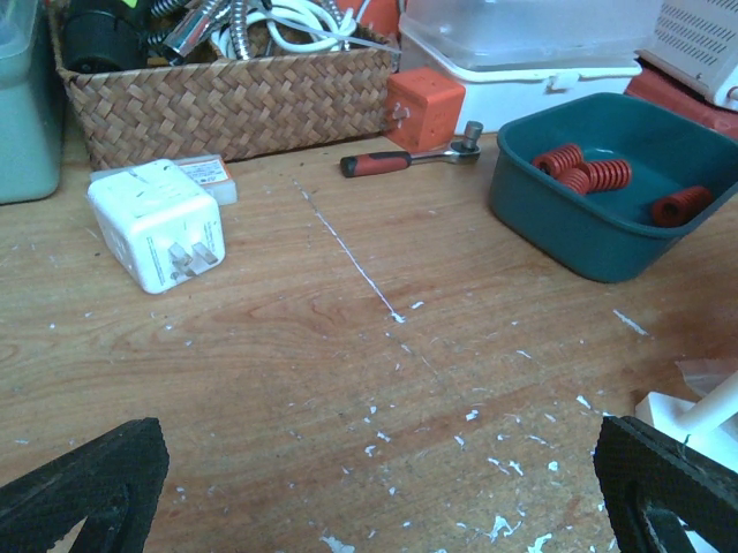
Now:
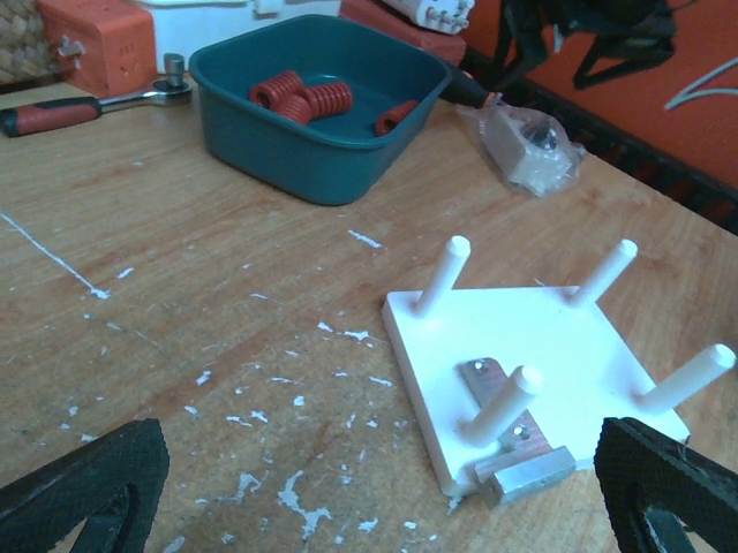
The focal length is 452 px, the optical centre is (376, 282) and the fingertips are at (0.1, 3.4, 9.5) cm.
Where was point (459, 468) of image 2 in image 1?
out of view
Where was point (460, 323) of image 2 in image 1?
out of view
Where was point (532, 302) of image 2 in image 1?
out of view
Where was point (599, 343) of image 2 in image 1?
out of view
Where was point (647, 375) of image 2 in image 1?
out of view
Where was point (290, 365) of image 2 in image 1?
[547, 429]
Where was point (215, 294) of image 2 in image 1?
[486, 342]
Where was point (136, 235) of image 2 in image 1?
[427, 274]
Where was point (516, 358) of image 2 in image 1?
out of view
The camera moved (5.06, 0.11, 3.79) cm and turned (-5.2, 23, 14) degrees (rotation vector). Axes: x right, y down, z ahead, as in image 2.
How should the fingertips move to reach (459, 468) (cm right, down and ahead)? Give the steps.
Match in image 1: out of view, so can't triangulate
Depth by eye ≈ 21.0 cm
Right of the camera = (x - centre x) · depth / focal length = (459 - 376) · 21.0 / 452 = 3.9 cm
Down from the camera = (y - centre y) · depth / focal length = (468 - 282) · 21.0 / 452 = 8.6 cm
Offset = (right, down, depth) - fingertips = (3.9, 8.6, 21.0) - (0.1, 3.4, 9.5) = (3.8, 5.2, 11.5) cm
Would closing now pinch that exact spot? no
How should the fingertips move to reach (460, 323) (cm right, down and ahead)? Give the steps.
Match in image 1: out of view, so can't triangulate
Depth by eye ≈ 27.5 cm
Right of the camera = (x - centre x) · depth / focal length = (460 - 376) · 27.5 / 452 = 5.1 cm
Down from the camera = (y - centre y) · depth / focal length = (323 - 282) · 27.5 / 452 = 2.5 cm
Offset = (right, down, depth) - fingertips = (5.1, 2.5, 27.5) - (0.1, 3.4, 9.5) = (5.0, -0.9, 18.0) cm
Would closing now pinch that exact spot? no
